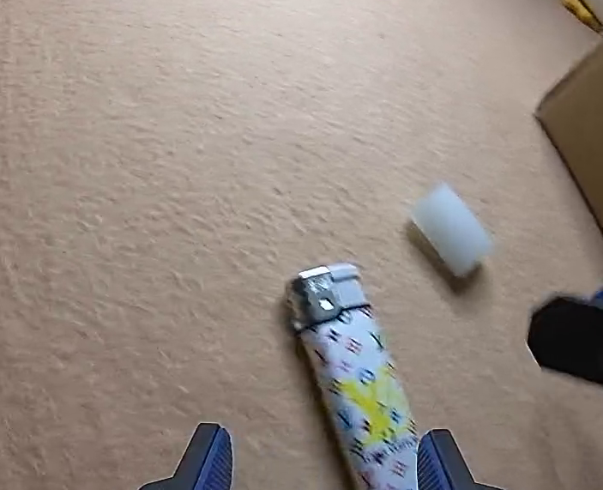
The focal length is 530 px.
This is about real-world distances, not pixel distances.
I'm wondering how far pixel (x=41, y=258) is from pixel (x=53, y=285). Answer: About 0.4 inches, straight-line.
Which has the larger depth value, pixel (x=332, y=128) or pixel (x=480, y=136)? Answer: I think pixel (x=480, y=136).
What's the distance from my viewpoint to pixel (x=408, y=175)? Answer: Pixel (x=408, y=175) sits about 7.9 inches away.
